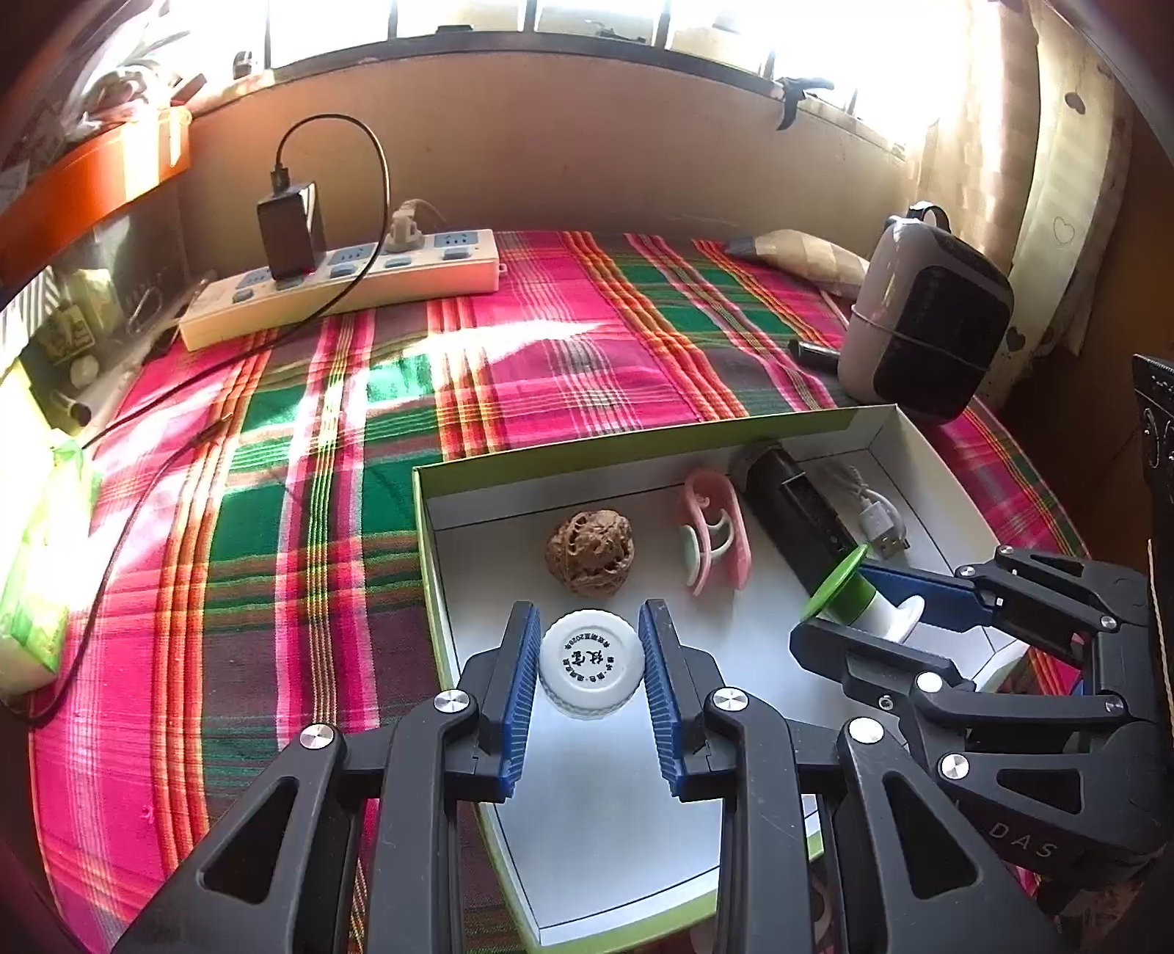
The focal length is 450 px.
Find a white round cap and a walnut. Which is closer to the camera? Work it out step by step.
White round cap: at (593, 657), depth ≈ 10.7 cm
Walnut: at (588, 551), depth ≈ 13.7 cm
Compare the depths: 10.7 < 13.7
Answer: white round cap
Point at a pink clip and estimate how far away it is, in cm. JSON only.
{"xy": [711, 514], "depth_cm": 16.8}
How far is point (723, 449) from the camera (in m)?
0.18
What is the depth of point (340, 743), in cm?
6.4
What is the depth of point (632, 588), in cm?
15.9
